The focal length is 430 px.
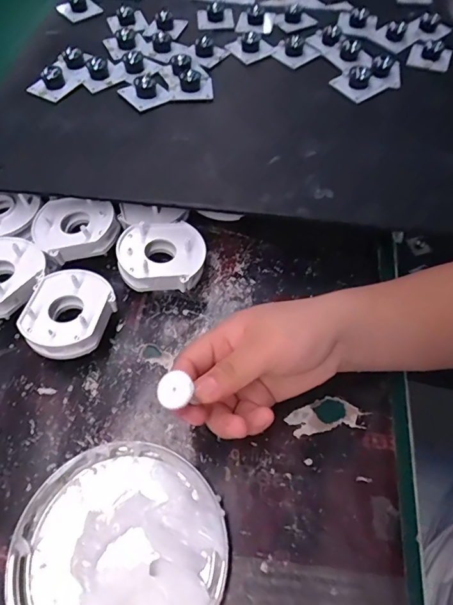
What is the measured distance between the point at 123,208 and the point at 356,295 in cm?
20.9

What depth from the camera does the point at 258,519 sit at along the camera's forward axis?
0.923 feet

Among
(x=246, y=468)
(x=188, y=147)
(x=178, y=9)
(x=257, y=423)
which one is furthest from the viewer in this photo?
(x=178, y=9)

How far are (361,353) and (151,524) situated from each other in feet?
0.580

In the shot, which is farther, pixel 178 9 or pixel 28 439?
pixel 178 9

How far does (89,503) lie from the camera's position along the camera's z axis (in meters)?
0.288

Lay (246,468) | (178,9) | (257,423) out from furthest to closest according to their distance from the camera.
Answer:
1. (178,9)
2. (246,468)
3. (257,423)

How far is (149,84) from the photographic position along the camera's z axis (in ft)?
1.397

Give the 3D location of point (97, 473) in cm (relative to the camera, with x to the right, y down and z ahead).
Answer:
(-8.8, 11.6, 29.6)

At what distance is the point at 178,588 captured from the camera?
253mm

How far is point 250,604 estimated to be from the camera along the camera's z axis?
258mm

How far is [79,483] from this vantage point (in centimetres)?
29.3

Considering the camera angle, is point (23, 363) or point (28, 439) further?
point (23, 363)

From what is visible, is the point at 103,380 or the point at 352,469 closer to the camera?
the point at 352,469

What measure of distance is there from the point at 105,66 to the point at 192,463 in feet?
1.291

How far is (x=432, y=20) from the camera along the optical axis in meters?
0.510

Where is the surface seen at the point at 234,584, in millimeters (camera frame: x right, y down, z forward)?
(5, 171, 264)

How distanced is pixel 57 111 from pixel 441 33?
18.22 inches

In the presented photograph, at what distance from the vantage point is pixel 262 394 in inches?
11.17

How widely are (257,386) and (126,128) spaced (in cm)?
27.5

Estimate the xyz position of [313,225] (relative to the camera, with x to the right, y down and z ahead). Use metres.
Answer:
(0.072, -0.063, 0.357)

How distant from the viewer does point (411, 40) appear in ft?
1.717

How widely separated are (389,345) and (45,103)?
1.293 ft
